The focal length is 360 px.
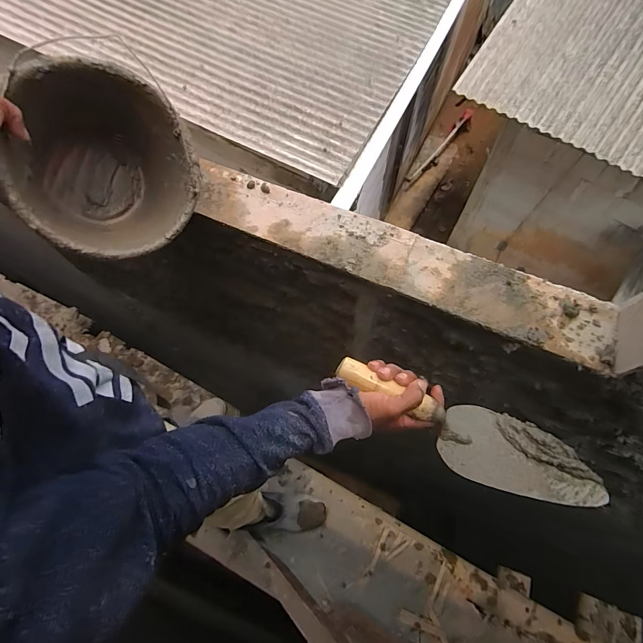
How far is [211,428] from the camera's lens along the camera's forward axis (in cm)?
39.8

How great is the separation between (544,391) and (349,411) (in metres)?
0.469

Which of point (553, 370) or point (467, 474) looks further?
point (553, 370)

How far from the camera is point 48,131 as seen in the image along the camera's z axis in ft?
1.860

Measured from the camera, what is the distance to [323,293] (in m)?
0.720

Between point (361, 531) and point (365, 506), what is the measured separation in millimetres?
76

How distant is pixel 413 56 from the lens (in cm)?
229.5

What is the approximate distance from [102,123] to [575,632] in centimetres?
158.3

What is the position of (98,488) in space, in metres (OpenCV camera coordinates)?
(-0.171, 0.128, 0.277)

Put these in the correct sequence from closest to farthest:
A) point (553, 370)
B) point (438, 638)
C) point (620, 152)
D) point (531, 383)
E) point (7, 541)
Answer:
point (7, 541)
point (553, 370)
point (531, 383)
point (438, 638)
point (620, 152)

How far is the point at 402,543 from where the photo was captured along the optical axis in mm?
1057

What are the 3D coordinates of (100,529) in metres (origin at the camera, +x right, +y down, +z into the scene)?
(-0.152, 0.142, 0.248)

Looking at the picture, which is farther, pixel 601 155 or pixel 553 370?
pixel 601 155

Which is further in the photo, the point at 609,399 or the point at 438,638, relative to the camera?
the point at 438,638

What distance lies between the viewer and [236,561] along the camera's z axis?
106.7cm

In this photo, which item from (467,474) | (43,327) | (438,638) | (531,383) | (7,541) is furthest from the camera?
(438,638)

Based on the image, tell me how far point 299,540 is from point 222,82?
7.859 feet

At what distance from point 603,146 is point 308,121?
1.653 metres

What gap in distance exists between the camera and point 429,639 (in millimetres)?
947

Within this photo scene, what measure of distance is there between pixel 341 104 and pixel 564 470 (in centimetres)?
226.9

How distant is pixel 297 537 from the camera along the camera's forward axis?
1.103 meters

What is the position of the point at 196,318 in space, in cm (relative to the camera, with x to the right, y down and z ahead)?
(-47.2, -1.1, 136.4)

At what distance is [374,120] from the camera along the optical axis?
6.902 feet
